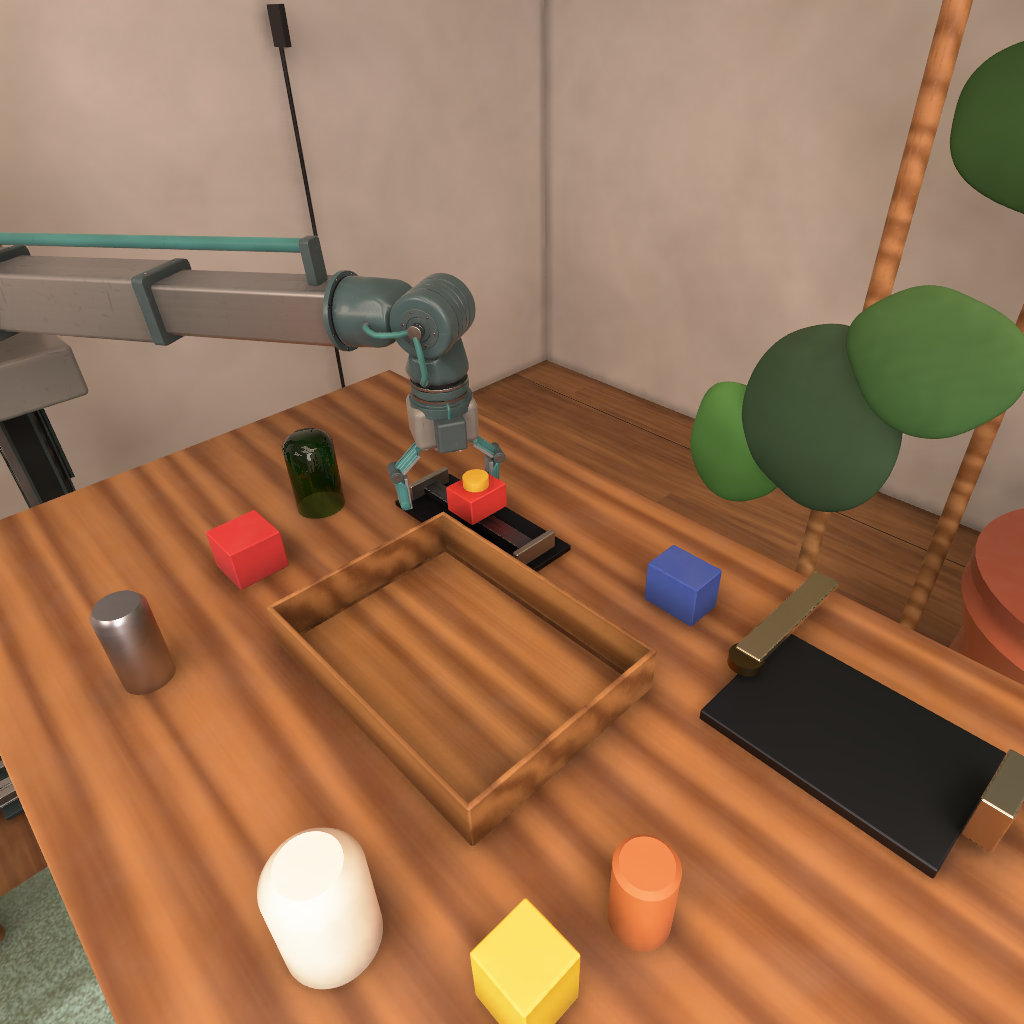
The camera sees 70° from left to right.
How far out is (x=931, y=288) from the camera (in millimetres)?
877

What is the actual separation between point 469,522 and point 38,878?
114.6 centimetres

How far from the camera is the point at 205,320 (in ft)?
2.657

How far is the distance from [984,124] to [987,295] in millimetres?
715

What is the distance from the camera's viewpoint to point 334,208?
7.148 ft

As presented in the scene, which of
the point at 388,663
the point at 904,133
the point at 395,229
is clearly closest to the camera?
the point at 388,663

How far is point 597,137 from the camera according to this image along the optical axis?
2460 mm

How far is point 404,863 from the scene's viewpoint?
0.543 meters

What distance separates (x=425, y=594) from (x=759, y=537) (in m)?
1.542

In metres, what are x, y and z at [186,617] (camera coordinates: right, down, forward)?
(-0.343, 0.111, 0.766)

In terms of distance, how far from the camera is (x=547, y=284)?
2928 millimetres

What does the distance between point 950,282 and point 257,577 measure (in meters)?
1.884

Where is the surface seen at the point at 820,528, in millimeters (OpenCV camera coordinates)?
(614, 33, 1447)

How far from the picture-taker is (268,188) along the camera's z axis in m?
2.021

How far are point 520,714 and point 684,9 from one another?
2.200m

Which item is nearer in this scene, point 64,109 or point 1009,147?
point 1009,147

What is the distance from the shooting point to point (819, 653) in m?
0.682

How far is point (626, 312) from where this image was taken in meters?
2.691

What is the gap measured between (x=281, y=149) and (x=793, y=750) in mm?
2037

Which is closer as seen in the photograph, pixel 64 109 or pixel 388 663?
pixel 388 663

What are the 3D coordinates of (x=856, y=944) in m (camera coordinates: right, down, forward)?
(0.231, 0.290, 0.488)

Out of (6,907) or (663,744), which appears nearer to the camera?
(663,744)

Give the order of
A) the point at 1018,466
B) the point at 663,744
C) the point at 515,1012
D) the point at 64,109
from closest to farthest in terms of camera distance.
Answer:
1. the point at 515,1012
2. the point at 663,744
3. the point at 64,109
4. the point at 1018,466
